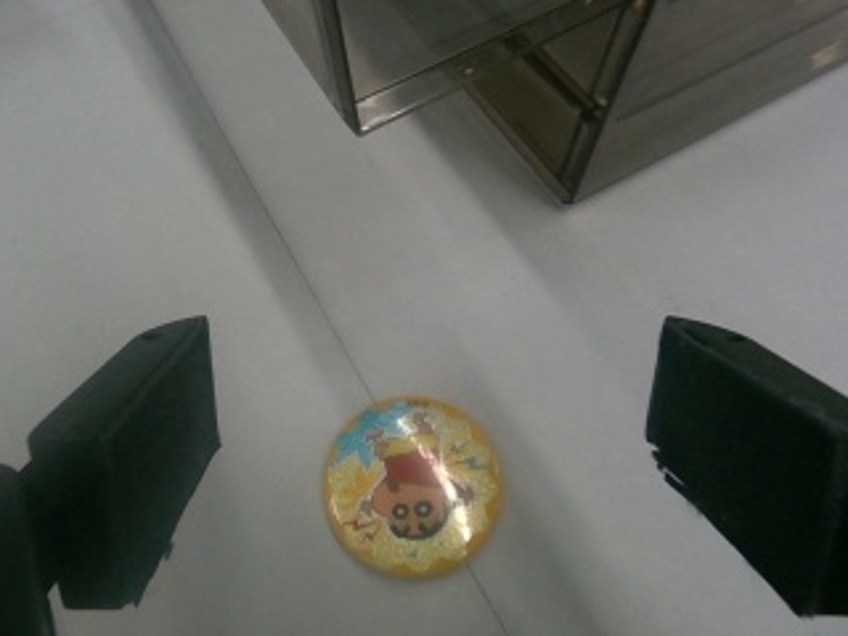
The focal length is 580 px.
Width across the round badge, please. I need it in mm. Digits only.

44

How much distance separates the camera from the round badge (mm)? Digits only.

142

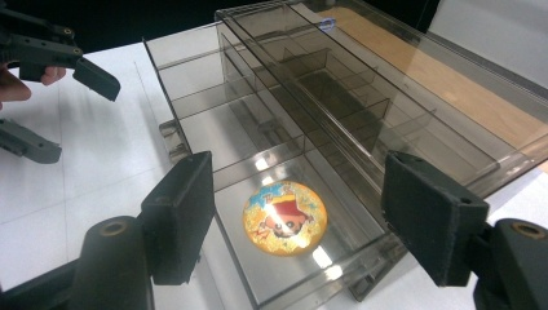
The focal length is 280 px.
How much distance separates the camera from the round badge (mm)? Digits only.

146

